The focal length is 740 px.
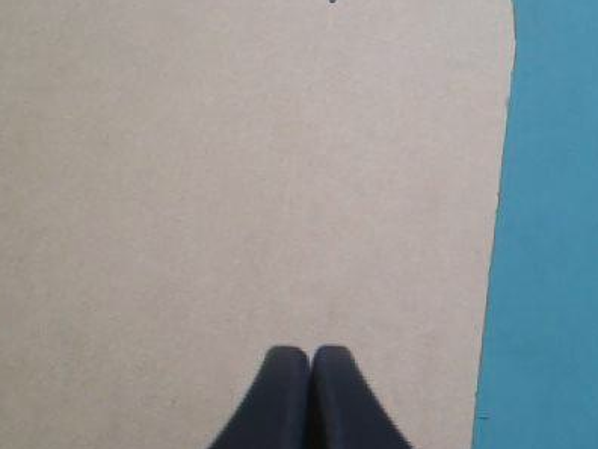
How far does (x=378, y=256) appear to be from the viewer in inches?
13.58

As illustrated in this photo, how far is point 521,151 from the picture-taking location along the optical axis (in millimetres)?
373

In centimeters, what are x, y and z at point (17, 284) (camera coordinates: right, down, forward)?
(-12.1, 2.6, 32.4)

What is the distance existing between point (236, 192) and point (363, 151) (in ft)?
0.217

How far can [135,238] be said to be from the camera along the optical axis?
1.106ft

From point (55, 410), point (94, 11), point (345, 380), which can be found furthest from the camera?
point (94, 11)

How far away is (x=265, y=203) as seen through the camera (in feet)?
1.148

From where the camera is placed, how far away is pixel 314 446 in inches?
3.94

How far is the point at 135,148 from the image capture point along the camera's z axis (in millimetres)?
354

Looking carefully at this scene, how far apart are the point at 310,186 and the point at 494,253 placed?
92 millimetres

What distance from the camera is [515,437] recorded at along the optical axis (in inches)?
12.64

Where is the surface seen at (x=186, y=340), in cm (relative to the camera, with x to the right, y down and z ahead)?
(-4.8, 5.0, 32.2)

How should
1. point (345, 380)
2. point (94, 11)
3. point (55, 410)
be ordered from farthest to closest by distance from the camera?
point (94, 11)
point (55, 410)
point (345, 380)

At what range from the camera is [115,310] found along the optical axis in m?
0.324

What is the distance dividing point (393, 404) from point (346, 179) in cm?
10.7

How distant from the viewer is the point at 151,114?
0.362m

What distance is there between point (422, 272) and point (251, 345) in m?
0.085

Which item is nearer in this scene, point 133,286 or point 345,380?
point 345,380

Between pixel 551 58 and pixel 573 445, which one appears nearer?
pixel 573 445

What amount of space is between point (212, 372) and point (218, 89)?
0.140 metres

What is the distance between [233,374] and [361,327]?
0.060 metres

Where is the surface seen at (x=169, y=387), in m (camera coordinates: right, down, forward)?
(-0.054, 0.068, 0.314)
